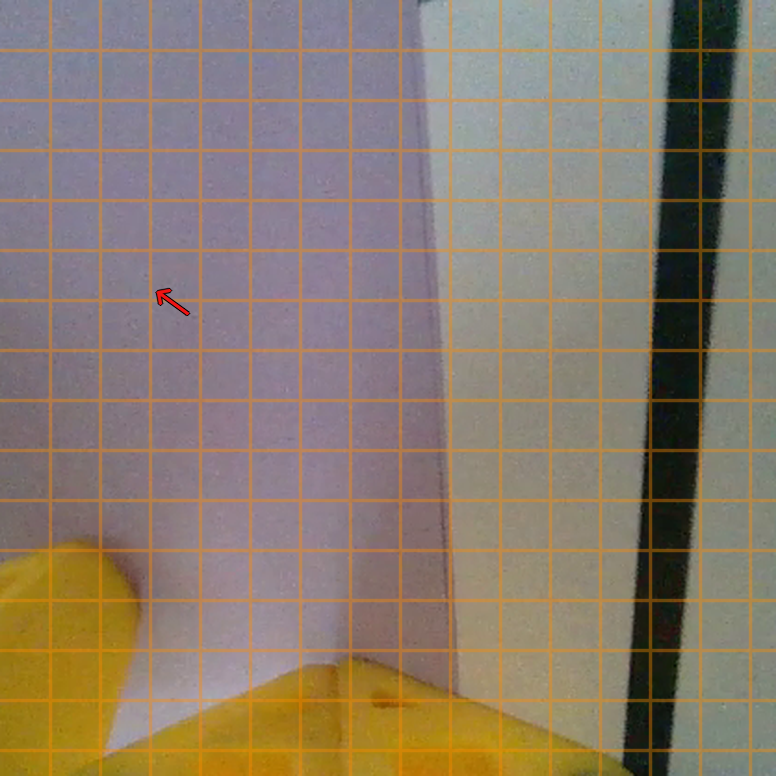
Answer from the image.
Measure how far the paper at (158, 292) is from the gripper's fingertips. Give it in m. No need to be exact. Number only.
0.06

